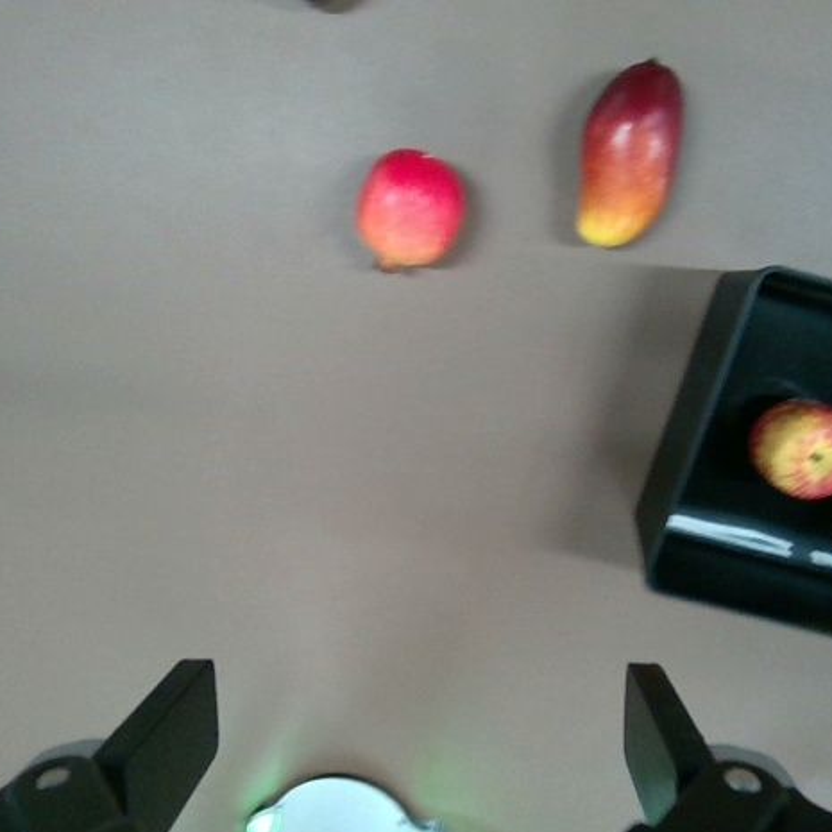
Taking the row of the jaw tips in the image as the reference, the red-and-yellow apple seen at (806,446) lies above it.
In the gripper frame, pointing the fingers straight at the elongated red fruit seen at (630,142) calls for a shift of 4.7 inches right and 9.1 inches up.
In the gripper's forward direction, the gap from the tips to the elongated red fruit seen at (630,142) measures 12.4 inches.
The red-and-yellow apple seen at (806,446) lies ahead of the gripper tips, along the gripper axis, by 13.5 inches.
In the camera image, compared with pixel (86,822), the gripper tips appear higher.
